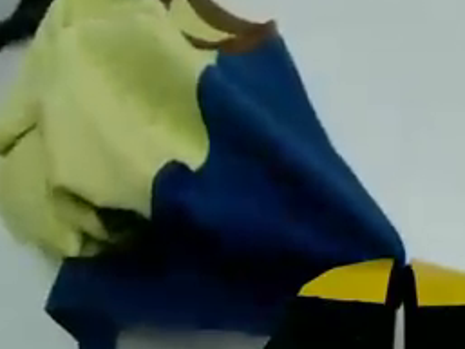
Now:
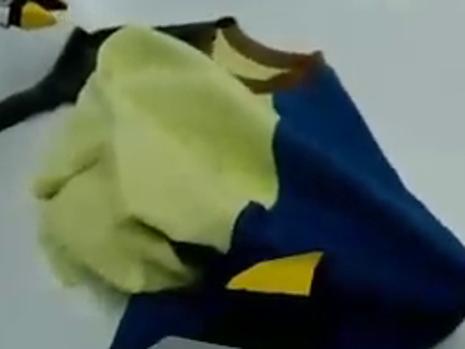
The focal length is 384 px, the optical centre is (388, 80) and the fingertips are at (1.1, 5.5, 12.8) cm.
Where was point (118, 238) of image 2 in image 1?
[56, 198]
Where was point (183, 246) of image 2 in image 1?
[106, 211]
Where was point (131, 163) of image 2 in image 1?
[66, 122]
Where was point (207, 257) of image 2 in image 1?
[132, 221]
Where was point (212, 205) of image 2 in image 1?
[138, 169]
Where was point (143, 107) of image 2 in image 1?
[93, 64]
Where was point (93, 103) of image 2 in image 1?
[46, 50]
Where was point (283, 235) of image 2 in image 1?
[207, 206]
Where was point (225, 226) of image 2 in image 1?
[145, 191]
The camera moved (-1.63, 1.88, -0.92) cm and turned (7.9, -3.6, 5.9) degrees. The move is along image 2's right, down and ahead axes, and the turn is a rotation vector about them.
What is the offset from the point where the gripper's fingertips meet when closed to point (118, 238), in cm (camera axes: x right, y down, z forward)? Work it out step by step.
Same point in image 1: (56, 198)
Lens distortion: too large to triangulate
Estimated depth ~ 15.1 cm
Right of the camera ~ -14.0 cm
Down from the camera ~ 8.2 cm
From the fingertips = (right, down, depth) - fingertips = (-14.0, 8.2, 15.1) - (1.1, 5.5, 12.8) = (-15.1, 2.7, 2.3) cm
Between the fingers? no
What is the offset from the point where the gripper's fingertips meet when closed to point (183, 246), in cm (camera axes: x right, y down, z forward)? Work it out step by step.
Same point in image 1: (106, 211)
Lens distortion: too large to triangulate
Estimated depth ~ 14.2 cm
Right of the camera ~ -9.1 cm
Down from the camera ~ 7.4 cm
From the fingertips = (right, down, depth) - fingertips = (-9.1, 7.4, 14.2) - (1.1, 5.5, 12.8) = (-10.2, 1.9, 1.4) cm
Between the fingers? no
